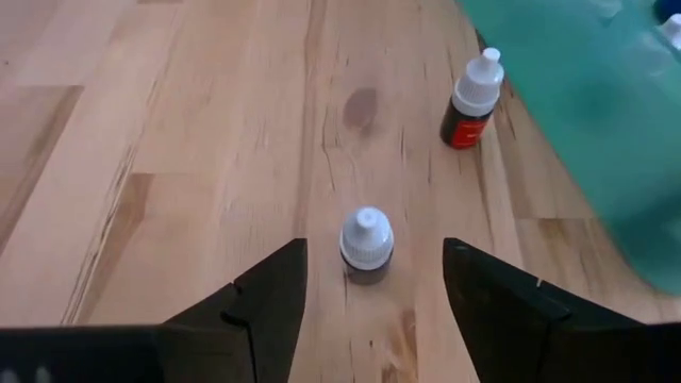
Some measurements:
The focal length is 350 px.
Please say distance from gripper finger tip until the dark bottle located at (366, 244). Around 8 mm.
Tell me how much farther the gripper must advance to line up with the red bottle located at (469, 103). Around 48 mm.
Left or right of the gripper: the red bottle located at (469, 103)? Right.
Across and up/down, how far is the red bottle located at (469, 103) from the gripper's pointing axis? Right 39 mm, up 40 mm.
